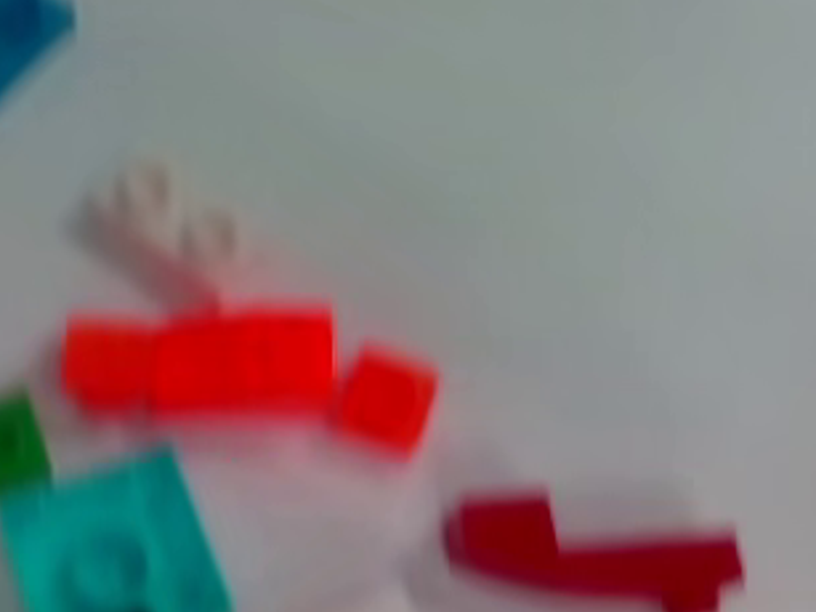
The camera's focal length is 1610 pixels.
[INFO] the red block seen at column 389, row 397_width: 15 millimetres.
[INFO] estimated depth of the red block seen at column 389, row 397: 287 millimetres.
